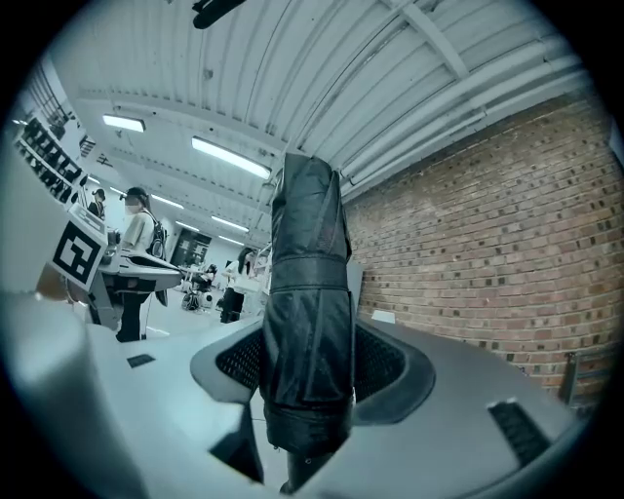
Is the surface at (220, 198) nearer the camera than the surface at (432, 303) is? Reply YES or NO. -> NO
What's the camera's distance to the surface at (256, 195) (feet)? Round it. -> 10 ft
Can you tell how much farther the camera is from the surface at (194, 259) than from the surface at (367, 184) (feet)? Round it. -> 8 ft
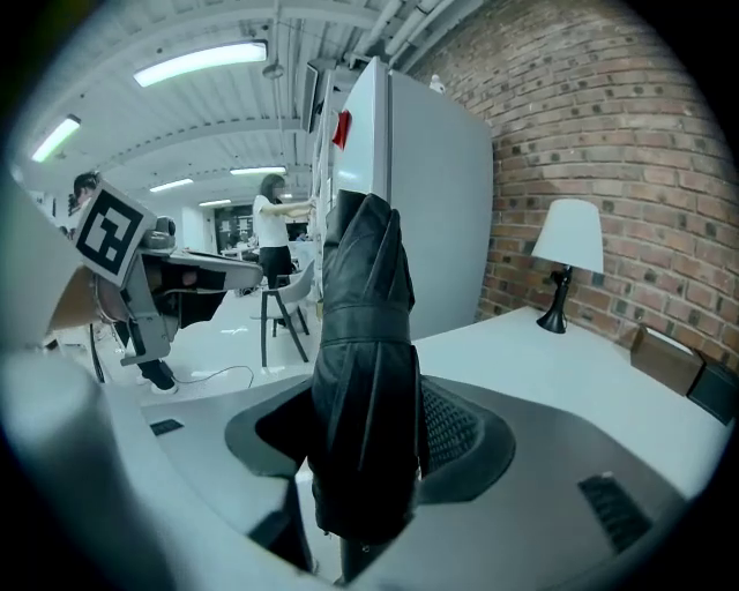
Is the surface at (214, 366) nearer the camera than the surface at (240, 196) is? Reply YES or NO. -> YES
What's the camera's distance to the surface at (295, 365) (feet)? Round it. -> 4 ft
